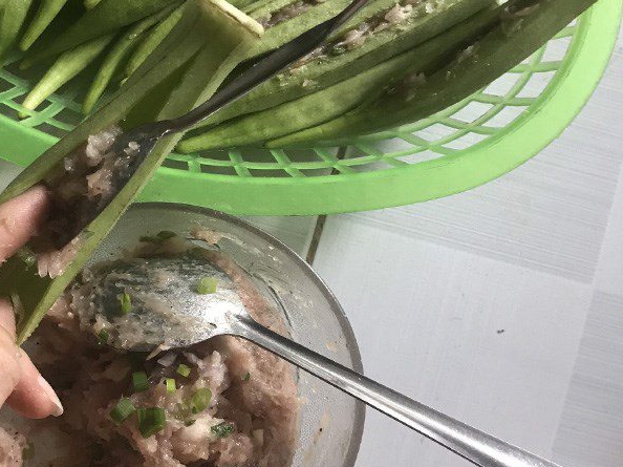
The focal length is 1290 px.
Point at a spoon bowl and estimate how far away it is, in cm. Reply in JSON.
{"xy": [159, 302], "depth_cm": 45.6}
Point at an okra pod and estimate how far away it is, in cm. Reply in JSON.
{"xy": [192, 92], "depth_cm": 39.4}
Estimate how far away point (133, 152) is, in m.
0.39
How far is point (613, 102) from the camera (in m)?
0.56
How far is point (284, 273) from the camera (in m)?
0.48
